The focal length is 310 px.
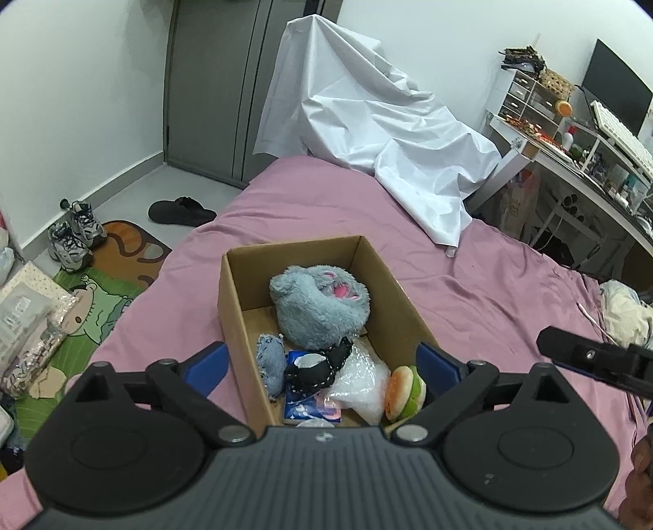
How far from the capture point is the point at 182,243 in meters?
0.405

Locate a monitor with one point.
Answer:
[616, 90]

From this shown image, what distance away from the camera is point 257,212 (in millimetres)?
462

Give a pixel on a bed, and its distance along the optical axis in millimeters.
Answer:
[469, 294], 432 millimeters

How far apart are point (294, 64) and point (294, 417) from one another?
0.733m

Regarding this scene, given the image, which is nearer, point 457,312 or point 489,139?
point 457,312

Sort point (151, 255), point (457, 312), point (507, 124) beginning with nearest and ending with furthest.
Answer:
1. point (457, 312)
2. point (507, 124)
3. point (151, 255)

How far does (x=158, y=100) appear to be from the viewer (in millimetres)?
1134

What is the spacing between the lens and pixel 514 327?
1.320 ft

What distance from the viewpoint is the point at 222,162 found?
4.267 ft

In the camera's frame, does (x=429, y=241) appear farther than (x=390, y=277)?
Yes

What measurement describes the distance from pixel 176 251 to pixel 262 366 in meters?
0.237

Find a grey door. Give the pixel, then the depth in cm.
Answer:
(216, 82), 106.1 cm

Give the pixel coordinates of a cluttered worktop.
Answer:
[580,159]

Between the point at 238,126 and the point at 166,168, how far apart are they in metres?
0.491

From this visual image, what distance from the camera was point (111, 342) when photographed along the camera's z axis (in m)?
0.259

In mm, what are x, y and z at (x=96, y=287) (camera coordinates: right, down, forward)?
(-728, 50, 779)

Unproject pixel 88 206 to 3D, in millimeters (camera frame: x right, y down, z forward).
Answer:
(-874, -245, 865)

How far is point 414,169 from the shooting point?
0.693 metres

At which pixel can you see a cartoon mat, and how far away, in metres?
(102, 294), 0.772 metres

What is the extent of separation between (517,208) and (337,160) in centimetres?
65.9

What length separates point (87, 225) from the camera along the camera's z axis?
837 millimetres
